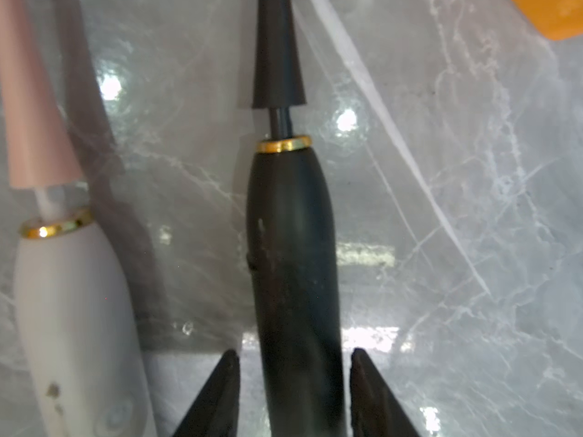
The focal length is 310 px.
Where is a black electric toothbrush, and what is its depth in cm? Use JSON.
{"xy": [289, 217], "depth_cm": 7.2}
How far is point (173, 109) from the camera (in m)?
0.084
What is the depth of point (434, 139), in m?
0.096
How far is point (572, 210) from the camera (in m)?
0.109
